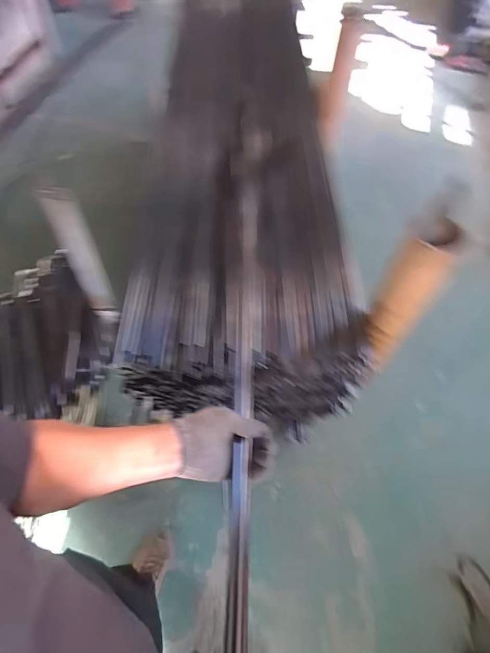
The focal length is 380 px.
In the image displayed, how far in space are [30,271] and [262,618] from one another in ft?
3.95

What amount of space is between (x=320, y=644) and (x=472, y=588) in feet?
1.60

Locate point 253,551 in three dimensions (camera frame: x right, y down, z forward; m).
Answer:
(0.029, 0.752, 1.268)

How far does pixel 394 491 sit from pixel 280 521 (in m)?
0.45

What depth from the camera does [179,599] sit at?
1.18 metres

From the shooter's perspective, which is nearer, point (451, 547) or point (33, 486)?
point (33, 486)

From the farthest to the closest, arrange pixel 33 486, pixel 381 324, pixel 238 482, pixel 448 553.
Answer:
pixel 448 553, pixel 381 324, pixel 238 482, pixel 33 486

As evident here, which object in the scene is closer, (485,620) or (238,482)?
(238,482)

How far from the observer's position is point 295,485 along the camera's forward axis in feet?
4.45

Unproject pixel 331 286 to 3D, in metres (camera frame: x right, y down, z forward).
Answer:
(0.232, -0.108, 1.016)

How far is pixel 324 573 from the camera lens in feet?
3.99

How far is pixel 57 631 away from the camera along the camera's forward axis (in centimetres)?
27.3

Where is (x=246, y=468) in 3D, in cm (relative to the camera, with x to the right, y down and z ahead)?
(0.2, 21.4, 57.3)

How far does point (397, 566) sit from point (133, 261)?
176.2cm

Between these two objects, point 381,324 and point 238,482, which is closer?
point 238,482

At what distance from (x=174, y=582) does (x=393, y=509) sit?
789 millimetres

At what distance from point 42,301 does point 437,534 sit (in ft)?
4.64

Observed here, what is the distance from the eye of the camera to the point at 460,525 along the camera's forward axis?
1.31 metres

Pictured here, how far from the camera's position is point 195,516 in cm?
133.9

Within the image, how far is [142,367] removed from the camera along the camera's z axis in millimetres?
780

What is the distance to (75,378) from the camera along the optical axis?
744 mm

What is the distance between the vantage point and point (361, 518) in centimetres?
134.4

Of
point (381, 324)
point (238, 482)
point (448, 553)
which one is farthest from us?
point (448, 553)
